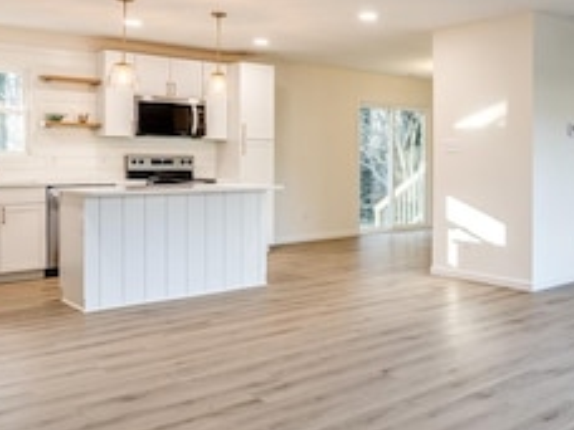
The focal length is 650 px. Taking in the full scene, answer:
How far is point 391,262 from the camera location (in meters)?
7.56

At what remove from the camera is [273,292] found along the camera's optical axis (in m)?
6.18

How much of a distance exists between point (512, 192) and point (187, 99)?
4.23m

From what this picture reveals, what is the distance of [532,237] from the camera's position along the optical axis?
18.4 ft

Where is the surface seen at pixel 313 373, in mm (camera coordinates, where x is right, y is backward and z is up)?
(198, -3821, -888)

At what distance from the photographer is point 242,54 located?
29.1 feet

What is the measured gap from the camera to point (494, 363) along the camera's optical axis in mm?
3738

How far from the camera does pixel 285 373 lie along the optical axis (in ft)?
12.7

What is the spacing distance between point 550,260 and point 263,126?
4237 mm

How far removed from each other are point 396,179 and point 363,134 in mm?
1038

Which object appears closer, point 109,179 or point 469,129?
point 469,129

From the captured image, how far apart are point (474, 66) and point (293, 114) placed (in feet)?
12.4

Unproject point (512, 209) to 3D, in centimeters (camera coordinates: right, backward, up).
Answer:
(213, -579, 4)

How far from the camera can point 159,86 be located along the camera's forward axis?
8.11 m

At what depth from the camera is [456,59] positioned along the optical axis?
627 cm

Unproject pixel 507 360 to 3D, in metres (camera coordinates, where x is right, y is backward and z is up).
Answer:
(1.34, -3.77, -0.88)

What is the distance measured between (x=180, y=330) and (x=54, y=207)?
3066mm

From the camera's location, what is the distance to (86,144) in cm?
809

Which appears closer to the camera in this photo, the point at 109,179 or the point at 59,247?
the point at 59,247

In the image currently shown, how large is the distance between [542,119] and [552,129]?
0.19 metres
